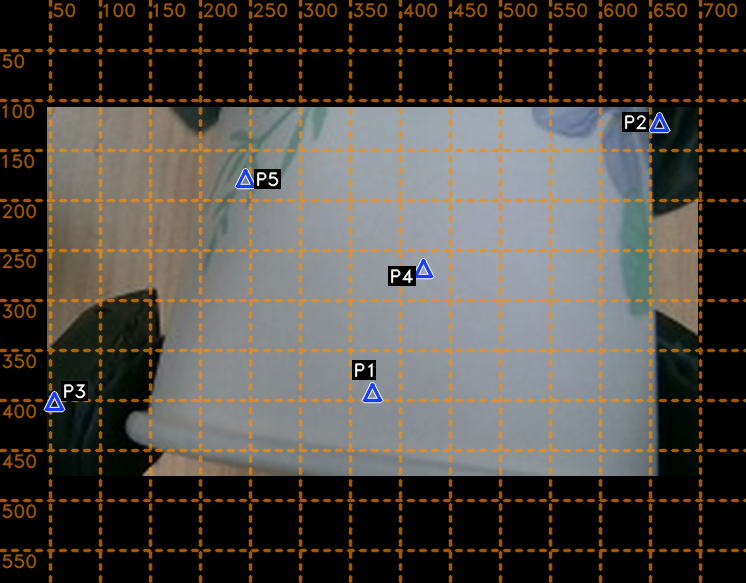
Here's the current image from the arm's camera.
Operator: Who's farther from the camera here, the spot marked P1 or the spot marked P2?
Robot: the spot marked P2
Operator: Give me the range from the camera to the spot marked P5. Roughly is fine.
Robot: Roughly 6 cm.
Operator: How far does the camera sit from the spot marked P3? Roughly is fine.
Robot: It's 6 cm away.
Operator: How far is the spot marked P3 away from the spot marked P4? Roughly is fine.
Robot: I'd say 4 cm.
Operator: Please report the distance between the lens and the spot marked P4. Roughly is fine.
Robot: That's 6 cm.
